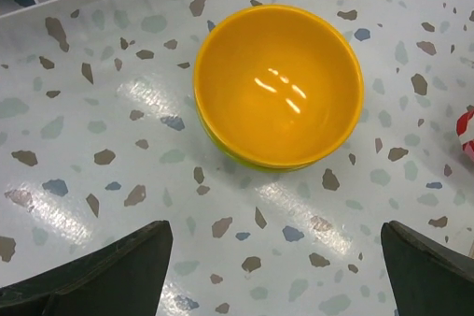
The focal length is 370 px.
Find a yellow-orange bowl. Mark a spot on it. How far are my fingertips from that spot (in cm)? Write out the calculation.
Where the fingertips would meet: pixel (274, 230), depth ≈ 14.9 cm
Yellow-orange bowl: pixel (280, 81), depth ≈ 28.2 cm
Ahead = object depth − fingertip depth = 28.2 − 14.9 = 13.3 cm
Right of the fingertips ≈ 0.3 cm
Down from the fingertips ≈ -9.8 cm
Straight-line distance = √(ahead² + right² + down²) = √(13.3² + 0.3² + (-9.8)²) = 16.5 cm
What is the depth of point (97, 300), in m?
0.090
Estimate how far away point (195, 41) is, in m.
0.309
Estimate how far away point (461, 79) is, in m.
0.350
